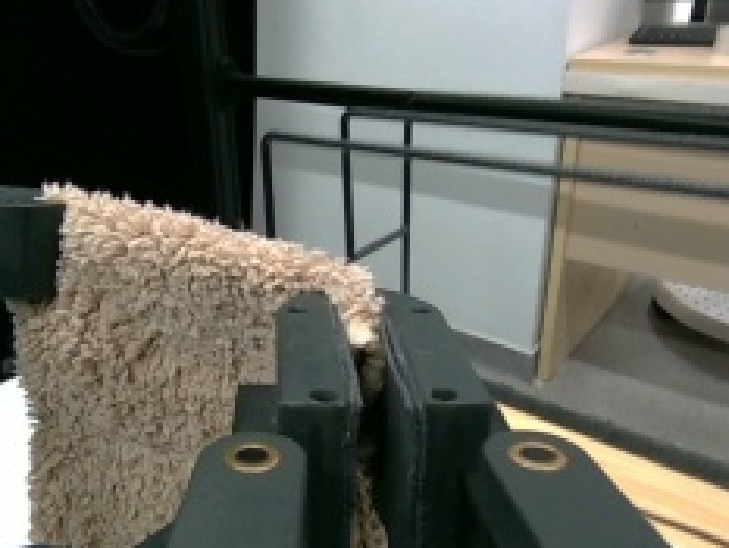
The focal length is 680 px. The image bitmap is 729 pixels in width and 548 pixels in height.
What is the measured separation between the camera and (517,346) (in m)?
1.650

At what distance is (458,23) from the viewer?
146.4 cm

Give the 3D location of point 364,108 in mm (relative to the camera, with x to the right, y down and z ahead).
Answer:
(-4, -314, 1314)

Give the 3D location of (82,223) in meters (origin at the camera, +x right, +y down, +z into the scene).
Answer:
(-0.069, -0.012, 0.160)

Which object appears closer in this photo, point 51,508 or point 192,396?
point 192,396

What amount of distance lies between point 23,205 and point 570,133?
1.044 metres

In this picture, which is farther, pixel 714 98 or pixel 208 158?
pixel 208 158

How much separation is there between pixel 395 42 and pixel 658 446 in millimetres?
1030

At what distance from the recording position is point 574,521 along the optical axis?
0.060 metres

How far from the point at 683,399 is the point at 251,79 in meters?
1.197

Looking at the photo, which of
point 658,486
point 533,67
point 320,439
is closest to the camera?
point 320,439

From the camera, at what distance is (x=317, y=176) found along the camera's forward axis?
181.6cm

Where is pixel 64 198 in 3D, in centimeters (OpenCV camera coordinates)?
(-7.4, -1.9, 16.1)

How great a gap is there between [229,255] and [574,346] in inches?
68.93

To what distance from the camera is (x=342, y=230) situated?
182.9 centimetres

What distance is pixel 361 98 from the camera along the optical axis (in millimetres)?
1312

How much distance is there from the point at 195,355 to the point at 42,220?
48mm

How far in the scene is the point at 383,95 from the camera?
1280 millimetres

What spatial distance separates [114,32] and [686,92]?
114.1 cm

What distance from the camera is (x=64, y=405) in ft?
0.558

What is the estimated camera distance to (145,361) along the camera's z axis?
16.1 cm

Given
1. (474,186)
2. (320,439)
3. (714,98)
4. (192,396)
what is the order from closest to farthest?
(320,439), (192,396), (714,98), (474,186)

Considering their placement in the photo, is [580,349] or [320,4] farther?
[580,349]
